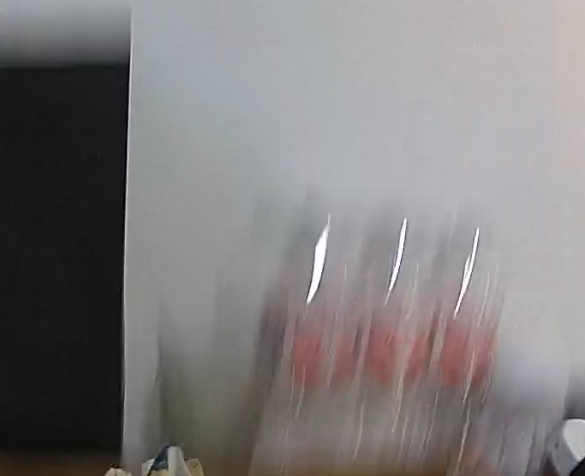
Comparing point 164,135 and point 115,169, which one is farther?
point 164,135

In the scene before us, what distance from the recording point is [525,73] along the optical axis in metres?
0.54

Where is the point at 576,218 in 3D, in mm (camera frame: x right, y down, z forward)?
(279, -30, 584)

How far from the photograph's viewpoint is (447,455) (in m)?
0.43

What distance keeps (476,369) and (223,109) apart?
29.2 cm

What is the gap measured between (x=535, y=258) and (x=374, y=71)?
230 mm

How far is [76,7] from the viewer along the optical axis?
16.91 inches

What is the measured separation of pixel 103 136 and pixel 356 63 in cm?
23.2

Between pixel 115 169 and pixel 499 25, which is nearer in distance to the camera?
pixel 115 169

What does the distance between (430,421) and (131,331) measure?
26.1 cm

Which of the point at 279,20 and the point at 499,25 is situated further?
the point at 499,25

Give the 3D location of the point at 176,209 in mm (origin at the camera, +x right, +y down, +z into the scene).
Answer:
(-87, -22, 480)

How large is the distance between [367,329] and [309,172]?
12.8 centimetres

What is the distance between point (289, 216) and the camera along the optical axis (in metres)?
0.50

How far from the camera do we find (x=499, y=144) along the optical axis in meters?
0.55

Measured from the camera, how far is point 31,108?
0.34 m

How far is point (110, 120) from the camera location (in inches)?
13.59

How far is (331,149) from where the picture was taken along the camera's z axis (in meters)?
0.50

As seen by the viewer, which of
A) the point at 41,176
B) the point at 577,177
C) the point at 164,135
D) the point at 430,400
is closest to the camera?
the point at 41,176

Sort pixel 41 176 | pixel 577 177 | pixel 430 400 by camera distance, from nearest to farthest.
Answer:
pixel 41 176
pixel 430 400
pixel 577 177

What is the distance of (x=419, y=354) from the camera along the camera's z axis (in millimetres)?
499

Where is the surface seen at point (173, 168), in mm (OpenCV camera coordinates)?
(-87, -53, 473)

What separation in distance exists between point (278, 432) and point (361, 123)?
0.819 ft
